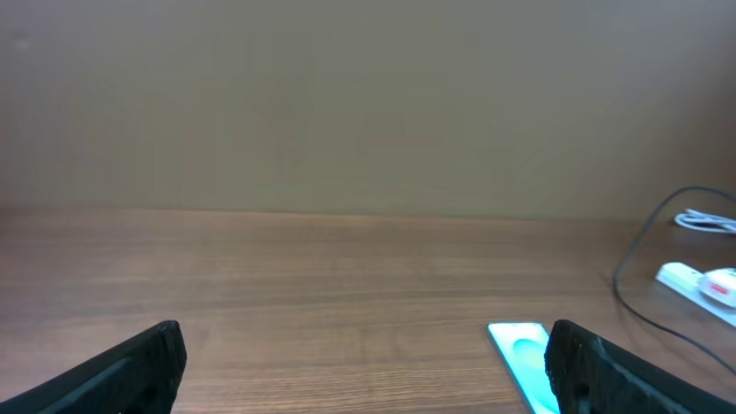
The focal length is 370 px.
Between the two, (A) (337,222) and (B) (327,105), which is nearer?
(B) (327,105)

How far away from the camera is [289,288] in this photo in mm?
473

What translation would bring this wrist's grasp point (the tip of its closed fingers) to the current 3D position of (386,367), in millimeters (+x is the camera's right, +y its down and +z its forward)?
(19, 127, 280)

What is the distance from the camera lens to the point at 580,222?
0.760m

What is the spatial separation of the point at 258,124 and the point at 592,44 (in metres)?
0.563

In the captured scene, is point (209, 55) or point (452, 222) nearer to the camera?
point (209, 55)

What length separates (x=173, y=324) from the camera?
90 millimetres

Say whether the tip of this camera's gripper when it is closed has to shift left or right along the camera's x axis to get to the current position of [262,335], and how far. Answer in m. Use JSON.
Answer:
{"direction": "left", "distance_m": 0.113}

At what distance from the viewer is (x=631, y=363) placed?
6.9cm

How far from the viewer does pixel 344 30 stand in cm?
54.8

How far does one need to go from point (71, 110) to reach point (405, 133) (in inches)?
20.01

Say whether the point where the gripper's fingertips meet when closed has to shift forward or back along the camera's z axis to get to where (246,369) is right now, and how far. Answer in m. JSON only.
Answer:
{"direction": "forward", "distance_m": 0.260}

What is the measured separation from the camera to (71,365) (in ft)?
1.114

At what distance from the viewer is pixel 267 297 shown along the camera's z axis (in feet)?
1.485

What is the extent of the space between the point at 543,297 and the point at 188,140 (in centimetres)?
57.9

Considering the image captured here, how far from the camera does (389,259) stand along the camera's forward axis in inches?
22.02

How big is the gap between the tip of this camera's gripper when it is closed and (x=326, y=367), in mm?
302

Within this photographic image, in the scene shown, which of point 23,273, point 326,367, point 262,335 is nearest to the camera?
point 326,367

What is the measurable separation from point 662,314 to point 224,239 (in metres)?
0.630

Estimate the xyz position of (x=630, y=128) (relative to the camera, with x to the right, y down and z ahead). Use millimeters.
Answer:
(491, -150, 692)

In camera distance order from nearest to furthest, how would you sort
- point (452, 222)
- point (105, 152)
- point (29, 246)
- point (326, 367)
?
point (326, 367) → point (29, 246) → point (105, 152) → point (452, 222)

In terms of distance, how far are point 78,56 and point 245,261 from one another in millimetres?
370

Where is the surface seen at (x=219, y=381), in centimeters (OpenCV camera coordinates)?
(-13.8, 15.9, 34.0)

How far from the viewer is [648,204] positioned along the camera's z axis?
30.71 inches

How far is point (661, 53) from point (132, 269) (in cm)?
89.1

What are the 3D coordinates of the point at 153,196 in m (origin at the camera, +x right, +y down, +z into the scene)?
(-0.358, -0.020, 0.616)

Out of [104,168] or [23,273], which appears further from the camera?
[104,168]
